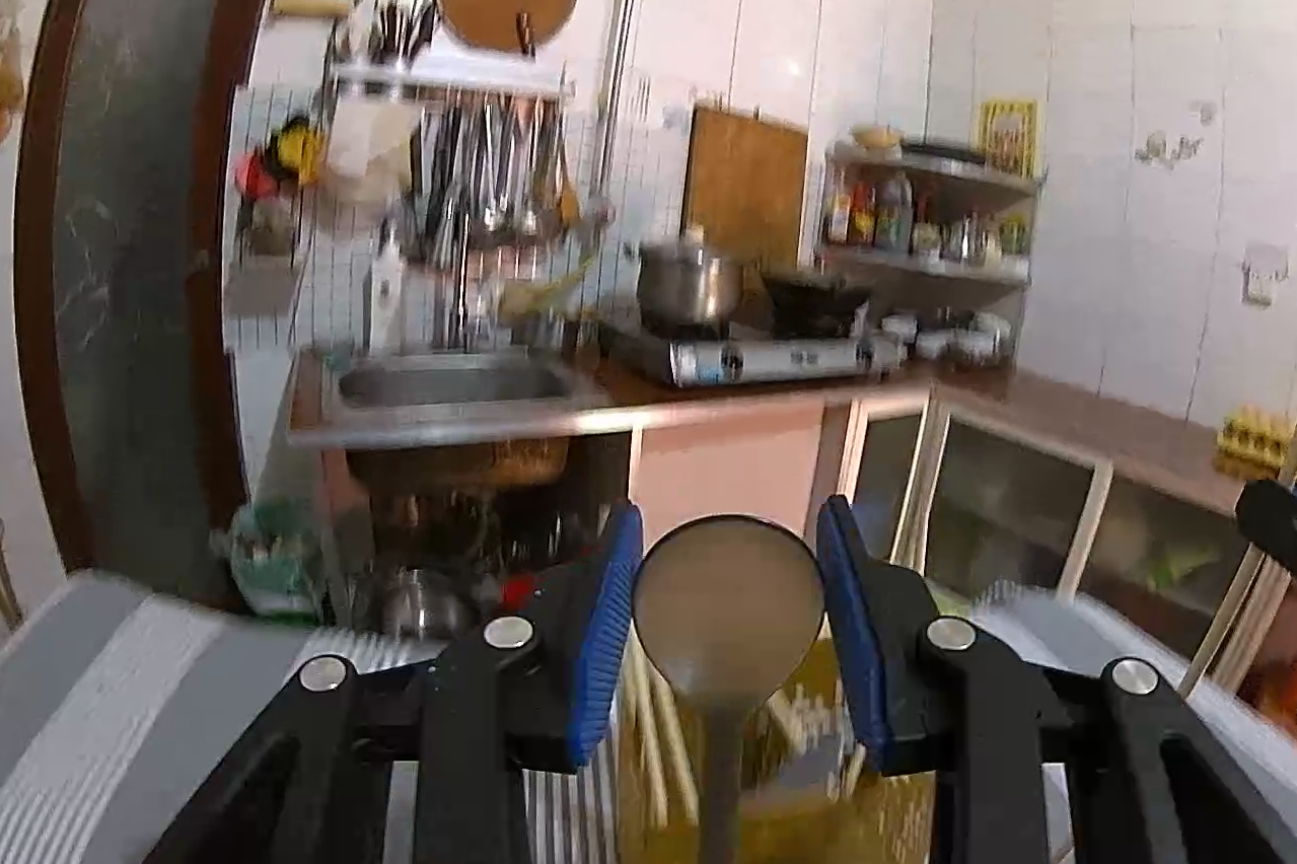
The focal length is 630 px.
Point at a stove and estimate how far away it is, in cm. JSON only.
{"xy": [746, 355], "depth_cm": 132.9}
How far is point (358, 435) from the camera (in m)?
0.81
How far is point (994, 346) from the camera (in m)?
1.87
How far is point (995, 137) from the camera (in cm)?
201.5
